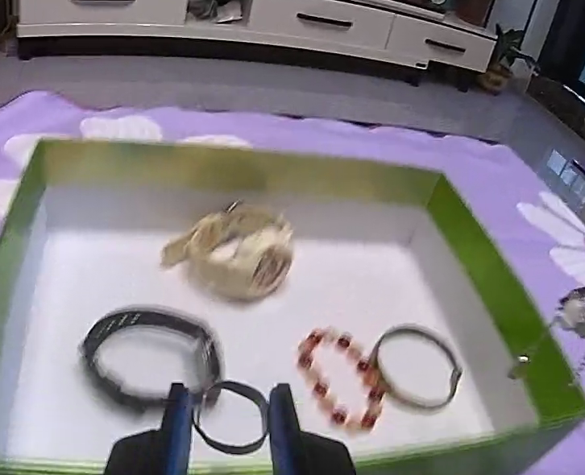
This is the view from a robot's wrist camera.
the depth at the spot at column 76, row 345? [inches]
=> 9.6
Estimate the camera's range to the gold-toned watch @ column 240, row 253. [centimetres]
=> 28.3
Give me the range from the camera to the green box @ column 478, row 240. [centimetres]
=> 30.4
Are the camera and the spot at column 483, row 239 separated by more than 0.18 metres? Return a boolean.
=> true
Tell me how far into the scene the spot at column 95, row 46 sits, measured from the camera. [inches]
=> 63.9
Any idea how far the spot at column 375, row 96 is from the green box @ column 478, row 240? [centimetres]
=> 173.8
